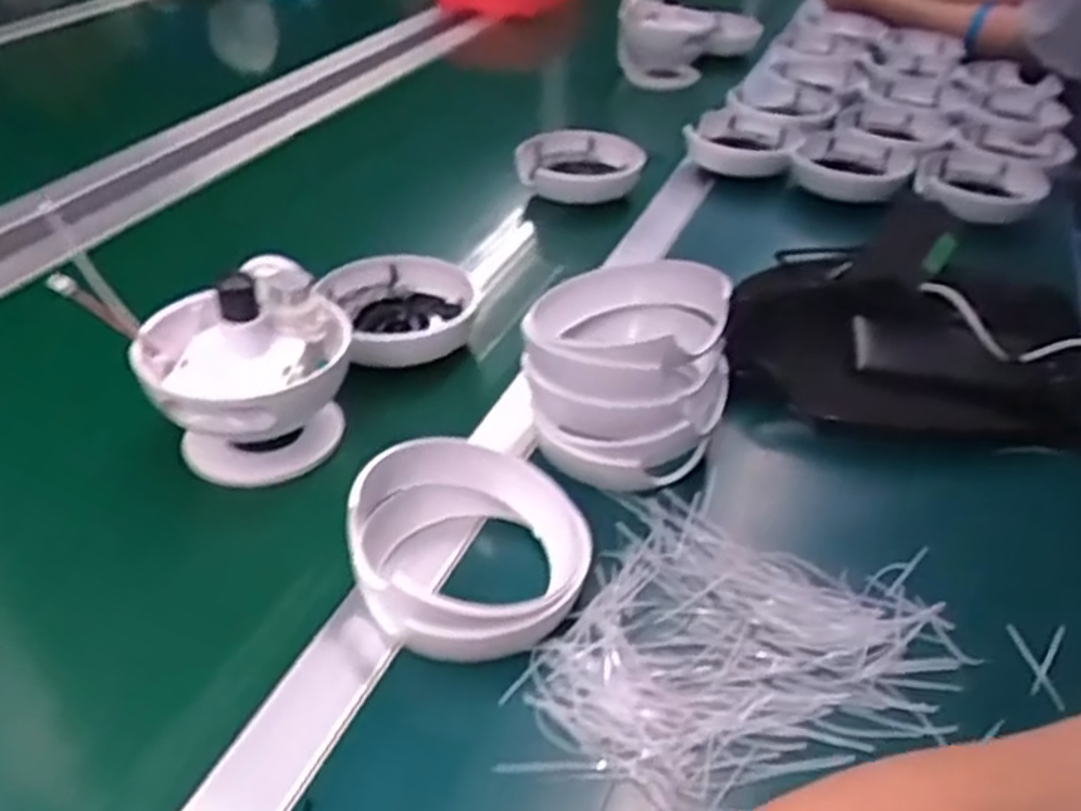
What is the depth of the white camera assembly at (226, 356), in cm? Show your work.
Endpoints: (167, 419), (349, 317)
Real span ≈ 12.5 cm
Apparent span = √((349 - 167)² + (419 - 317)²) = 209 px
Focal length ≈ 950 px
Depth = focal length · real span / apparent span = 950 · 12.5 / 209 = 56.8 cm
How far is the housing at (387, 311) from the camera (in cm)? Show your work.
Endpoints: (316, 289), (477, 289)
Real span ≈ 11.7 cm
Apparent span = 477 - 316 = 161 px
Depth = focal length · real span / apparent span = 950 · 11.7 / 161 = 69.0 cm
